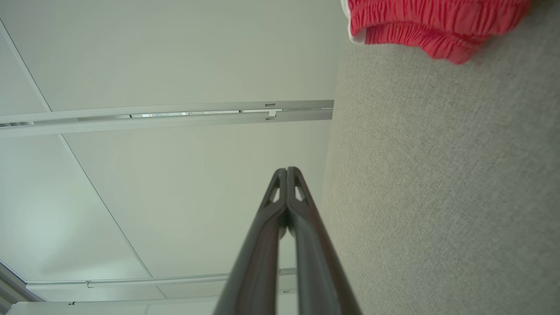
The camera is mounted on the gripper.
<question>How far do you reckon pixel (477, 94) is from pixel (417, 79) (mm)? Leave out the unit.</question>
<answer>56</answer>
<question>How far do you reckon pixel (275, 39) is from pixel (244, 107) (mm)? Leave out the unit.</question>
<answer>233</answer>
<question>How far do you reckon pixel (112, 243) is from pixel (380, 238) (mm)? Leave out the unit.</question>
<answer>1257</answer>
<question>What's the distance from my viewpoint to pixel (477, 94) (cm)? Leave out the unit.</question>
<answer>13</answer>
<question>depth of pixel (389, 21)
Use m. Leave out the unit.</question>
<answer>0.14</answer>
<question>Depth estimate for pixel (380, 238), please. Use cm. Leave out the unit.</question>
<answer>24</answer>
